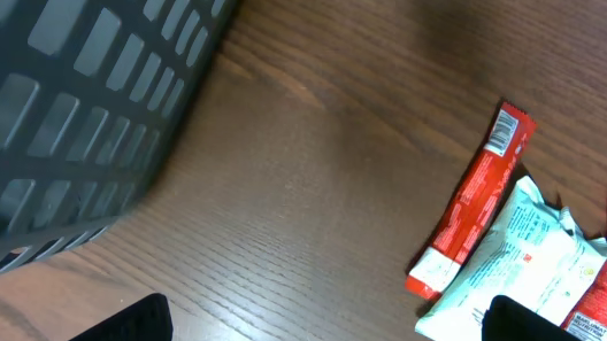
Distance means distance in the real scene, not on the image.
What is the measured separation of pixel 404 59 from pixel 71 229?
245mm

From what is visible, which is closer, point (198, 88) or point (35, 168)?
point (35, 168)

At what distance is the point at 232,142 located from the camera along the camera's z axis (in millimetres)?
289

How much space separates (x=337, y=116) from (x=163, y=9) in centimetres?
14.1

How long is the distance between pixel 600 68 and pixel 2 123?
363 mm

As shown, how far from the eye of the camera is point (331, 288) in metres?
0.27

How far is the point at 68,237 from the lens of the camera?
199 millimetres

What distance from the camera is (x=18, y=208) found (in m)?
0.15

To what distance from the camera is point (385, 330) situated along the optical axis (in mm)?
267

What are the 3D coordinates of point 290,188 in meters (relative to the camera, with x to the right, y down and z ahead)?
(-0.009, 0.014, 0.283)

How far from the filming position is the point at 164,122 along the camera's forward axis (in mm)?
247

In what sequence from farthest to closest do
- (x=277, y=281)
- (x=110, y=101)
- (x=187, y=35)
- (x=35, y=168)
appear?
(x=277, y=281) > (x=187, y=35) > (x=110, y=101) > (x=35, y=168)

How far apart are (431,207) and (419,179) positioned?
0.074ft

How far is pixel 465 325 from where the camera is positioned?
9.62 inches

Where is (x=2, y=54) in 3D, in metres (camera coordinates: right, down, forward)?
(-0.089, -0.034, 0.116)

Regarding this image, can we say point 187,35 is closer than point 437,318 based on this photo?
Yes

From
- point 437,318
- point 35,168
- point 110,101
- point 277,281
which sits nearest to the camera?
point 35,168

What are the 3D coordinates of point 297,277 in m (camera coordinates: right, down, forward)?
(-0.004, 0.080, 0.276)

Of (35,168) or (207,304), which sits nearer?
(35,168)

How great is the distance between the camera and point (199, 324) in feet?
0.91

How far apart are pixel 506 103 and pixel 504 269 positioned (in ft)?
0.40

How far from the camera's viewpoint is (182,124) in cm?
29.3

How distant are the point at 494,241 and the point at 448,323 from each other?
0.212ft
